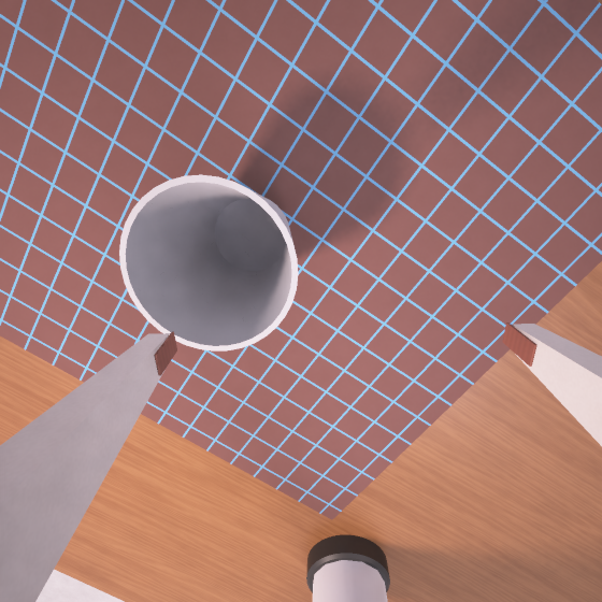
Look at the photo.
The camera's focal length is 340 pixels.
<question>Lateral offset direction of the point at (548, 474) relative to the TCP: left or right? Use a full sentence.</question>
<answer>Relative to the end effector, the point at (548, 474) falls on the right.</answer>
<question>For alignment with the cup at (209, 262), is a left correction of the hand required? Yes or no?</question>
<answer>yes</answer>
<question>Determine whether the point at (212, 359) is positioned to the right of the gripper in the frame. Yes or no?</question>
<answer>no</answer>
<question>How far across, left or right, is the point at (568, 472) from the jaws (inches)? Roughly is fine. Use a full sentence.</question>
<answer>With respect to the gripper tips, the lateral displacement of the point at (568, 472) is 10 inches right.</answer>
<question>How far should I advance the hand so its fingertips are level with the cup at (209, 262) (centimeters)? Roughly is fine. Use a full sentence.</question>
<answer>Along the tool axis, the cup at (209, 262) sits beyond the tool tip by 14 centimeters.</answer>
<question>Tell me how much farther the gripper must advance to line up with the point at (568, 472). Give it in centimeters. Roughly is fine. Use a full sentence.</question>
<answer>The remaining forward travel before the fingers are even with the point at (568, 472) is 15 centimeters.</answer>
